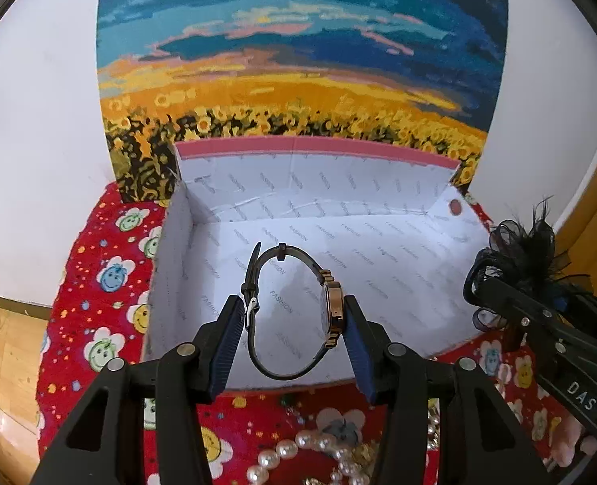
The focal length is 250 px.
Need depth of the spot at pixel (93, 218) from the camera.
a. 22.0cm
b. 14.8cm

a.

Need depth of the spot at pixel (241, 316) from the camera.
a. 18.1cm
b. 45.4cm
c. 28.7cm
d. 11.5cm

d.

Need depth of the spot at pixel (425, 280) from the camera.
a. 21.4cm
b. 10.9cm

a.

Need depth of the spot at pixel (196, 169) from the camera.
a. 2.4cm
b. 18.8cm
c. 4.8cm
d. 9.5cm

b.

